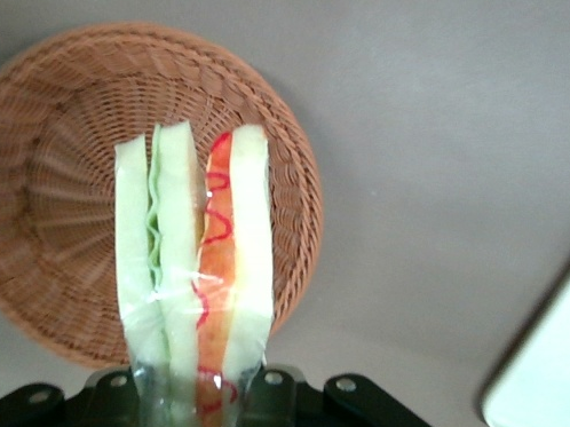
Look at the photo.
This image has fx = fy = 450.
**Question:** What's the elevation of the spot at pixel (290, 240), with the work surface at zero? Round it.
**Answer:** 4 cm

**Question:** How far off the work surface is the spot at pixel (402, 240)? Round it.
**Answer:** 0 cm

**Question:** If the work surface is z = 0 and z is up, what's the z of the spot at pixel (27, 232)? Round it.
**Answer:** 2 cm

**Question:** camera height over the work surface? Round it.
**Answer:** 38 cm

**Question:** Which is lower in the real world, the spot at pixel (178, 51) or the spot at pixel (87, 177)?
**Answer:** the spot at pixel (87, 177)

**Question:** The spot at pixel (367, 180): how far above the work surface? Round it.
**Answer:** 0 cm

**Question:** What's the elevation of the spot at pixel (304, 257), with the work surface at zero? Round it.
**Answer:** 5 cm

